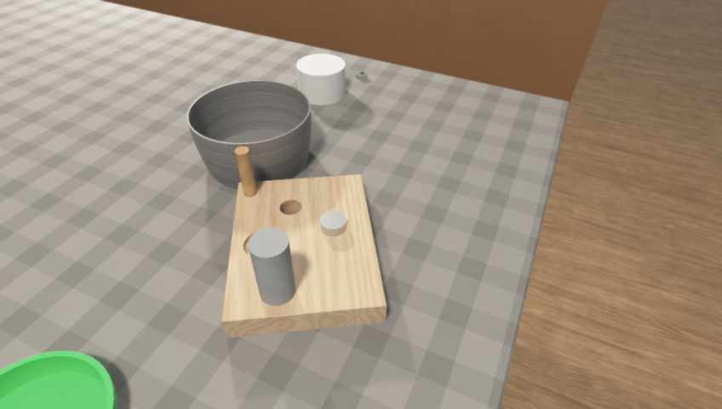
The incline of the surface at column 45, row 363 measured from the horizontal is 82°.
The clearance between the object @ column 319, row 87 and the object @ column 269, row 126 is 0.061m.
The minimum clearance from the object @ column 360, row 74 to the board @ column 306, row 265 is 0.214m.
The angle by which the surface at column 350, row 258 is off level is 0°.
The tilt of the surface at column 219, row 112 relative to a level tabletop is 85°.
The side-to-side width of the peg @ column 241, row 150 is 0.011m.
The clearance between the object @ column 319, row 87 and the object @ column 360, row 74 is 0.028m.
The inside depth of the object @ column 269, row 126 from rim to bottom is 0.054m.
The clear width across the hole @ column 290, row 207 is 0.018m.
